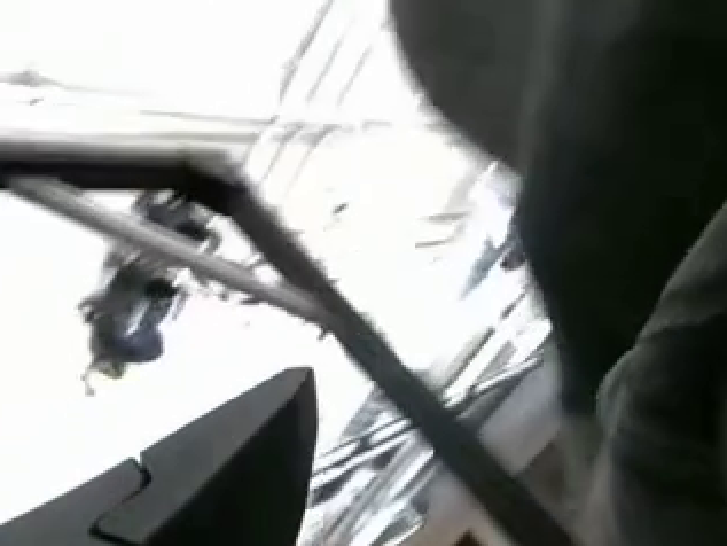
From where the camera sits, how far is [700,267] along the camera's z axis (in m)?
0.10

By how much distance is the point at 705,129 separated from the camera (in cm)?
13.4

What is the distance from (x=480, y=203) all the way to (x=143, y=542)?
4.19m

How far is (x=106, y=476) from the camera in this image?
2.83 inches

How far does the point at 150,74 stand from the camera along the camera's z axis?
7.441 ft

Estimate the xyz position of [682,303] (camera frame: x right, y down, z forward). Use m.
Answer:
(0.045, 0.004, 0.101)

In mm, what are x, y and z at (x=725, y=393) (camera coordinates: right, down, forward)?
(49, 16, 96)

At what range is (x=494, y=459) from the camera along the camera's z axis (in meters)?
0.66

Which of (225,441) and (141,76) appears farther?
(141,76)

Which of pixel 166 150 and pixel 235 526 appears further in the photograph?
pixel 166 150

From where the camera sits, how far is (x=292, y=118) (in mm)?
2857

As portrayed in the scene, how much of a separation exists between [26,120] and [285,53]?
906mm

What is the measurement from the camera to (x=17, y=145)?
609mm

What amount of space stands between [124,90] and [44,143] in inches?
67.83

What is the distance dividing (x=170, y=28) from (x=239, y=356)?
1657 mm

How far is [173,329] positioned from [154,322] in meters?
0.34

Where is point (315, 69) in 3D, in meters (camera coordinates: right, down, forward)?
(-0.172, -0.760, 2.789)

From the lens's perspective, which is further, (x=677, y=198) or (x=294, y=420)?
(x=677, y=198)

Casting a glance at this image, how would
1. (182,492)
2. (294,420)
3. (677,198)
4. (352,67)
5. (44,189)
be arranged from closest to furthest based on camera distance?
(182,492)
(294,420)
(677,198)
(44,189)
(352,67)

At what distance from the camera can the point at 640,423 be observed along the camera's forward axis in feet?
0.35

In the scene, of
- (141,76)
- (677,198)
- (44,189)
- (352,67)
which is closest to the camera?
(677,198)

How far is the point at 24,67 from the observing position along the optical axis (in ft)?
6.48

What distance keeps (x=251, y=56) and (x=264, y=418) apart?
2.56 metres
